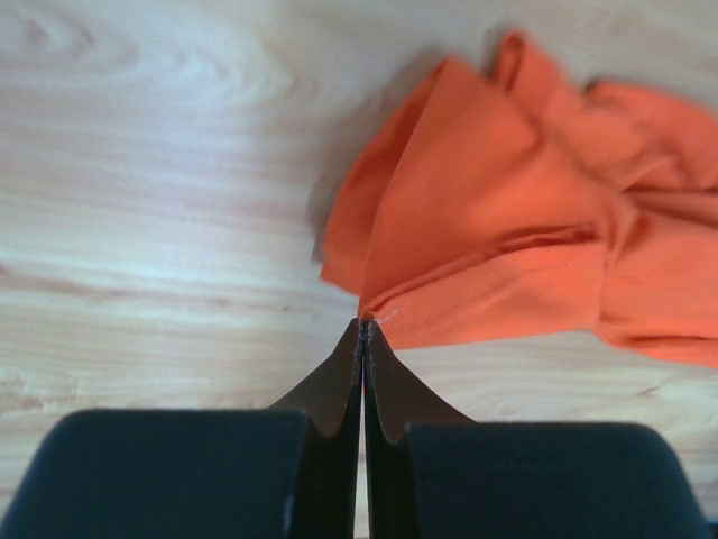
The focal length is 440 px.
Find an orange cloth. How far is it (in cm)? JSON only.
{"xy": [519, 202], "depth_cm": 23.2}
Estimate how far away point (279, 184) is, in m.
0.226
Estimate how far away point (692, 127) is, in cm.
25.0
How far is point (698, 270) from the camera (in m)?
0.295
